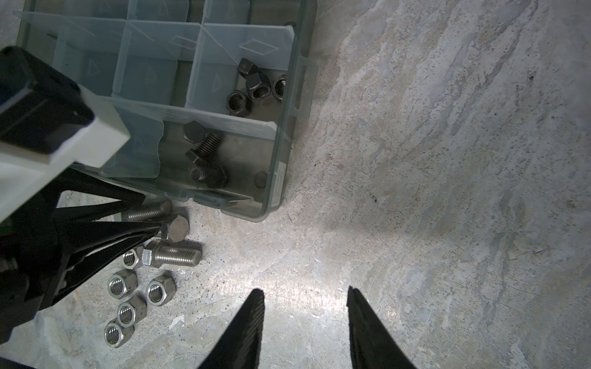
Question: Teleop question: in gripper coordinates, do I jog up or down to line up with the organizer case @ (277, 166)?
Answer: The gripper should go up.

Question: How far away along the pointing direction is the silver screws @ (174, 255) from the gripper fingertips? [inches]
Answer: Roughly 3.5 inches ahead of the tips.

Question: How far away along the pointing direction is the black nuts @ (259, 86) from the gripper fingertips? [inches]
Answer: Roughly 5.5 inches ahead of the tips.

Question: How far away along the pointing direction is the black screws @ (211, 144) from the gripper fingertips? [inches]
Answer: Roughly 5.3 inches ahead of the tips.

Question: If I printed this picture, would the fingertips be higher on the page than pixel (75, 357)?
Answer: Yes.

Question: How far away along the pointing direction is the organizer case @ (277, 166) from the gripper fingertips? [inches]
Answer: Roughly 3.2 inches ahead of the tips.

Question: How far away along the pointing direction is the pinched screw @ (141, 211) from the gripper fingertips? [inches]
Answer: Roughly 4.4 inches ahead of the tips.

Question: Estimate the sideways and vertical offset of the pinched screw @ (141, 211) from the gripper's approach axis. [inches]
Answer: Move 6.3 inches to the left and 1.2 inches down.

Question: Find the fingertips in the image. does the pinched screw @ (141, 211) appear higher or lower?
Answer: In the image, the pinched screw @ (141, 211) appears higher than the fingertips.

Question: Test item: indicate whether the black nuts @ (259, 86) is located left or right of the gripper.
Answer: left

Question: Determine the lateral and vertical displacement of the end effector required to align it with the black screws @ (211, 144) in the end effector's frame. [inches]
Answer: To center the black screws @ (211, 144) on the tool axis, the gripper moves 3.4 inches to the left and 1.0 inches up.

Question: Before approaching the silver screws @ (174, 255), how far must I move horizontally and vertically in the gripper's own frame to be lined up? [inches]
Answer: In the gripper's own frame, pointing the fingers straight at the silver screws @ (174, 255) calls for a shift of 4.8 inches to the left and 2.5 inches down.

